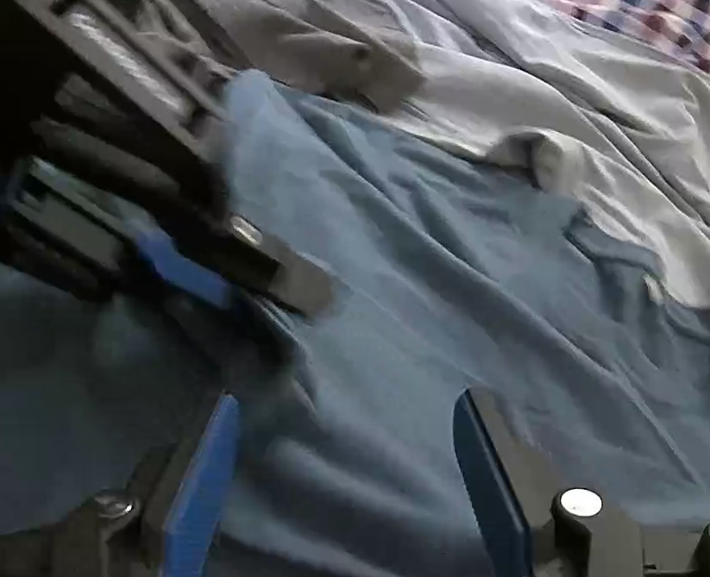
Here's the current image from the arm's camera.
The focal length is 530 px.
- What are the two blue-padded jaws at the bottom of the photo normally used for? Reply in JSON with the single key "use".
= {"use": "gripping and picking up objects"}
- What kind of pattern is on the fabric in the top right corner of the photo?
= A checked pattern
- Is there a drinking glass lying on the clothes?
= No, there is no drinking glass in view.
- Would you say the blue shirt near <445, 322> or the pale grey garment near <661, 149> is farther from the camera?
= pale grey garment
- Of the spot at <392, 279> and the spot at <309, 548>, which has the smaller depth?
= spot at <309, 548>
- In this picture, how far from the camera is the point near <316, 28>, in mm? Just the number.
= 374
